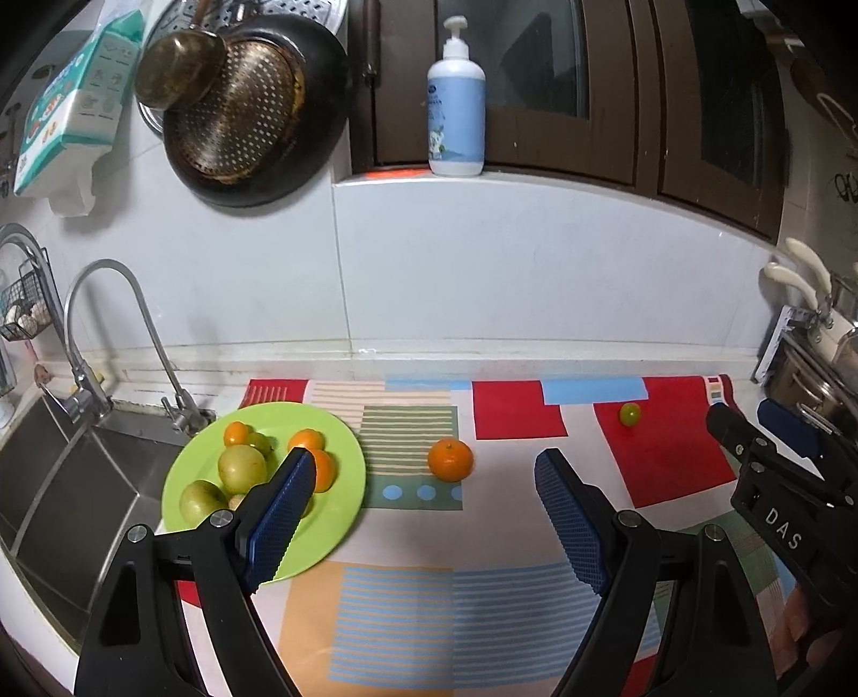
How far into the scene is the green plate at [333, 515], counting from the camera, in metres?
0.25 m from the camera.

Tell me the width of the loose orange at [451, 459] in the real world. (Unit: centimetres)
Probably around 4 cm.

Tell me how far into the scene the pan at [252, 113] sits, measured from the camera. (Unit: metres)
Somewhere near 0.20 m.

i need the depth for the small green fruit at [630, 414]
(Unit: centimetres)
That's 33 cm.

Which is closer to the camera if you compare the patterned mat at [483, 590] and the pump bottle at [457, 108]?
Pretty sure it's the patterned mat.

